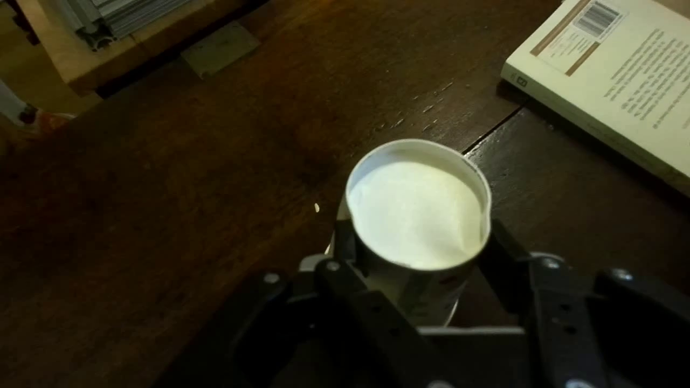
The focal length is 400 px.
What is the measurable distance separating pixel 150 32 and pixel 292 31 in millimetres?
202

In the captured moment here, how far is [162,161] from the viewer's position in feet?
1.237

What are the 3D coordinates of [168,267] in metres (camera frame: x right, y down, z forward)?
(-0.145, 0.057, 0.322)

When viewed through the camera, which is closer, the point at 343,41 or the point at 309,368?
the point at 309,368

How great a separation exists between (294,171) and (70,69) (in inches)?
13.90

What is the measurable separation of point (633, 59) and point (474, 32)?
140mm

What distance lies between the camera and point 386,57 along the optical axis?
40.1 centimetres

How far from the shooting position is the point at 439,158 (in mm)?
165

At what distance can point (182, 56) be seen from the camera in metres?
0.456

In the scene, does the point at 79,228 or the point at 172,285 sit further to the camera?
the point at 79,228

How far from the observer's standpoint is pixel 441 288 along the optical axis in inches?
5.91

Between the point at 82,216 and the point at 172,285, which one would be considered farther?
the point at 82,216

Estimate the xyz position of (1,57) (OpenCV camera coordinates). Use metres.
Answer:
(-1.317, -0.529, 1.507)

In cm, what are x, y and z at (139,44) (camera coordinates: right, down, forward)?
(-26.5, -19.4, 50.4)

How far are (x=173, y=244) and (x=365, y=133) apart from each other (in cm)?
19.1

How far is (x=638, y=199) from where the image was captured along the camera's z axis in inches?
12.04

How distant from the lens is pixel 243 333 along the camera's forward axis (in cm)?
9.3

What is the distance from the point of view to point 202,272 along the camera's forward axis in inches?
12.42

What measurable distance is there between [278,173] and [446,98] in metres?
0.168

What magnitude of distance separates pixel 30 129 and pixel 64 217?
116.0 cm

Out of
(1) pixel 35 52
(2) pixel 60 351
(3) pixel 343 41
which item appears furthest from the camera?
(1) pixel 35 52

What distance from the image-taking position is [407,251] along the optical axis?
5.63 inches

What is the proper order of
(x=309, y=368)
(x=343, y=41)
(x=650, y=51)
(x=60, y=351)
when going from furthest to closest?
(x=343, y=41) > (x=650, y=51) > (x=60, y=351) > (x=309, y=368)
